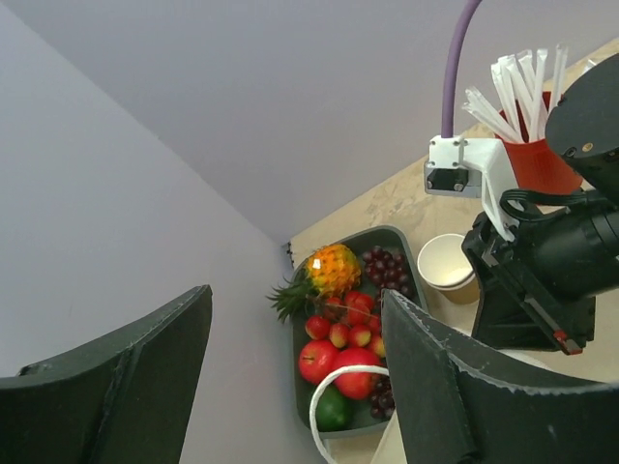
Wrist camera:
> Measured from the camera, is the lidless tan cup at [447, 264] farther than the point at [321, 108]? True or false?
false
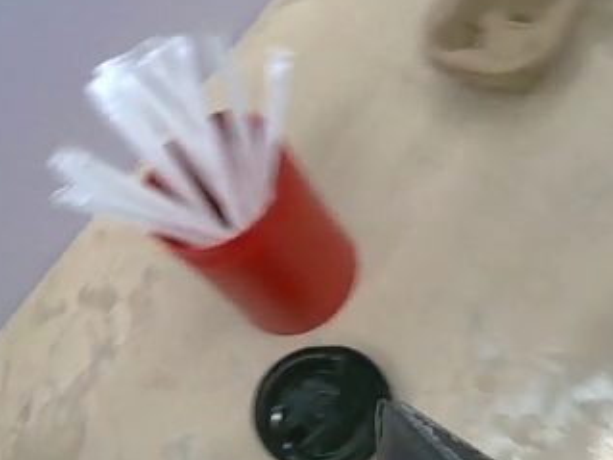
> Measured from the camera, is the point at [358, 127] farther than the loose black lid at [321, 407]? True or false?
true
